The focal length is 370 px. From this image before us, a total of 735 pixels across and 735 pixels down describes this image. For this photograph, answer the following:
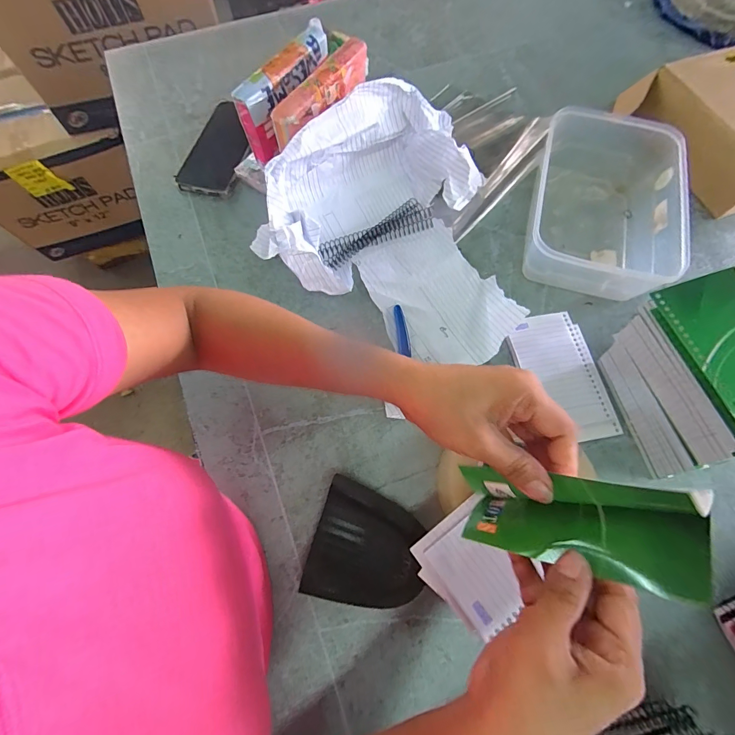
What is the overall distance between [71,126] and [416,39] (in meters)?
1.016

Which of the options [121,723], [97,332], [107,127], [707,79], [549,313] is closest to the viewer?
[121,723]

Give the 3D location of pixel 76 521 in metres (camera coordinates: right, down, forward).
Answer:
(-0.135, 0.072, 0.170)

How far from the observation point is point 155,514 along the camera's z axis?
20.6 centimetres

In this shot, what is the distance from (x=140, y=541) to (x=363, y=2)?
2.970ft

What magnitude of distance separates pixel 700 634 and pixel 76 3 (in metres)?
1.533

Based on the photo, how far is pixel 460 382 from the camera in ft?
0.732

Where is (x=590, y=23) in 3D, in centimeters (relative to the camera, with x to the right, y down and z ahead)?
(41.7, -64.2, 67.8)

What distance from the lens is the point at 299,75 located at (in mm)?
432

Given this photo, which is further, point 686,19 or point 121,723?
point 686,19

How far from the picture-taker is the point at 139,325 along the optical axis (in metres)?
0.253

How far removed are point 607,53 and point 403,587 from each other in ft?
3.003

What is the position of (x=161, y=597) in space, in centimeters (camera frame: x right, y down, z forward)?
(-10.4, 11.7, 18.7)

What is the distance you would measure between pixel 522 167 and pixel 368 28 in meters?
0.401

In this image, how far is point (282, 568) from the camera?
0.342m

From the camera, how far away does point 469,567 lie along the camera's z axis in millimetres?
294

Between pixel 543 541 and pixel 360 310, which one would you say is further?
pixel 360 310

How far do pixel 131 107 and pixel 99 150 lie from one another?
69.9 cm

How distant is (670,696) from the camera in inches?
11.63

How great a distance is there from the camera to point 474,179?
468 millimetres

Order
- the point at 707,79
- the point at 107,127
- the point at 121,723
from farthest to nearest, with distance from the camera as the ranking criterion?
the point at 107,127
the point at 707,79
the point at 121,723

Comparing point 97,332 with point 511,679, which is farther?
point 97,332

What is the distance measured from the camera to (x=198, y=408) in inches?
15.47
